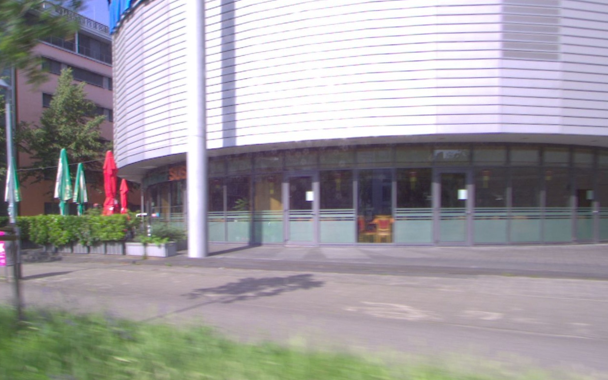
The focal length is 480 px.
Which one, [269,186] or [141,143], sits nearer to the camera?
[269,186]

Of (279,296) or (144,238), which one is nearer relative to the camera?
(279,296)

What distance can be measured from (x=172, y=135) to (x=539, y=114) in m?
12.0

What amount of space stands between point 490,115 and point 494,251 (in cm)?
384

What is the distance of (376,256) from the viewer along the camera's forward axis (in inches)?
535

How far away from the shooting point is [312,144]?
52.1ft

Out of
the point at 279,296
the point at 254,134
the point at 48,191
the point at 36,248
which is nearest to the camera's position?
the point at 279,296

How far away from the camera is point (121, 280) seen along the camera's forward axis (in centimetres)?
1036

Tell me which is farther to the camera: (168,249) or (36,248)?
(36,248)

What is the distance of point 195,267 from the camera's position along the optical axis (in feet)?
42.2

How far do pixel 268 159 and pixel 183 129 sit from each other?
3.27 metres

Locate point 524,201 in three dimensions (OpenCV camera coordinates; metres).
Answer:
(10.07, 0.56, 23.13)

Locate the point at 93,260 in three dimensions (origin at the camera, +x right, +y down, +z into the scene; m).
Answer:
(-6.97, 2.22, 15.02)

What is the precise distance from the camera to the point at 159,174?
822 inches

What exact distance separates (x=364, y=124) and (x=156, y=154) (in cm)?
820

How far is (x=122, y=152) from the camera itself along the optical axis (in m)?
21.0

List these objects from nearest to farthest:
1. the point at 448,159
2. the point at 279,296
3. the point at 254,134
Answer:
the point at 279,296 → the point at 254,134 → the point at 448,159

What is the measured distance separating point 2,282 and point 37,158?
39588mm

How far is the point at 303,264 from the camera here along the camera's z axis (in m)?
12.2

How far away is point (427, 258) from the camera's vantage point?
12.9 m

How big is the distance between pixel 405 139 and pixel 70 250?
12.1 metres

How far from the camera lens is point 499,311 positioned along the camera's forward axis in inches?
279

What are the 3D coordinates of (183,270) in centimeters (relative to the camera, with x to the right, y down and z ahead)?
(-319, 204, 1219)
